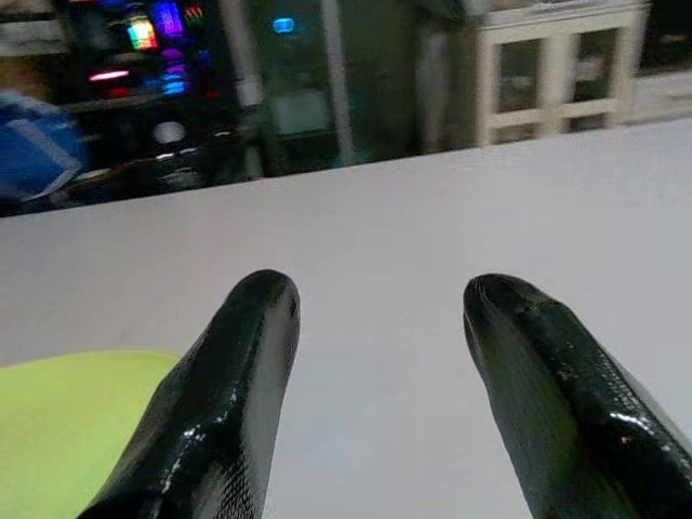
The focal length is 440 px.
i need the depth for pixel <134, 320>
Measure in centimetres. No need to be exact.
Answer:
37 cm
what depth is pixel <290, 292> at
Measure in centimetres. No need to be exact.
Answer:
10 cm
How far is pixel <557, 400> from where the picture was taken (centimetres)? No need to be exact.
Answer:
6 cm
Determine whether pixel <501, 327> is positioned at a distance of less than 15 cm from the camera. True or false?
Answer:
True
What's the straight distance from pixel <83, 157> over to pixel <228, 338> (centimetres)? No need to be exact.
Answer:
103 cm
I'm trying to figure out if pixel <83, 157> or pixel <228, 338> is closer to the camera. Which?
Answer:
Pixel <228, 338>
what depth is pixel <237, 406> at
Measure in centimetres. No need to be exact.
Answer:
6 cm
